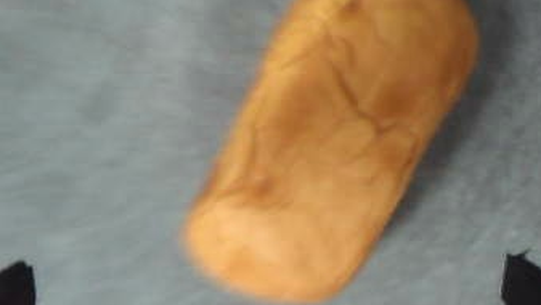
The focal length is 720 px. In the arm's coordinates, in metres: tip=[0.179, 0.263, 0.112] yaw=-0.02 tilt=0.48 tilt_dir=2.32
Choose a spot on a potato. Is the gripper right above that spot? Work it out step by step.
Potato: at (334, 129)
Where the gripper would land: (337, 234)
Offset right in the picture ≈ 0.000 m
Offset up in the picture ≈ 0.024 m
Picture right, in the arm's axes = (cos(yaw), sin(yaw)) = (cos(-0.02), sin(-0.02)) = (1.000, -0.020)
Picture up, in the arm's axes = (-sin(yaw), cos(yaw)) = (0.020, 1.000)
Move = offset right × picture right + offset up × picture up = 0.000 × (1.000, -0.020) + 0.024 × (0.020, 1.000) = (0.000, 0.024) m
Target = tip + move = (0.179, 0.263) + (0.000, 0.024) = (0.179, 0.287) m
Distance to move = √(0.000² + 0.024²) = 0.024 m
Lined up (within 0.02 m)? 0.024 ≥ 0.02, so no
